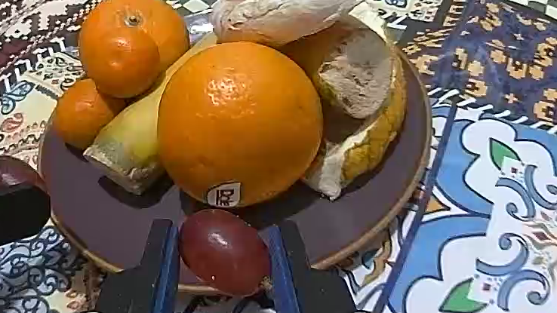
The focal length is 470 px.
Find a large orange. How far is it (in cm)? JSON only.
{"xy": [238, 115], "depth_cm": 16.2}
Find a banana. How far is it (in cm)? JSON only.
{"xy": [125, 145], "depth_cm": 19.7}
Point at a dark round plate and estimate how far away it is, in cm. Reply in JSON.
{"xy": [109, 221], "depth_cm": 19.9}
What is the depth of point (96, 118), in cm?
21.8
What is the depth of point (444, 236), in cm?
16.5
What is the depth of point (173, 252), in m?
0.106
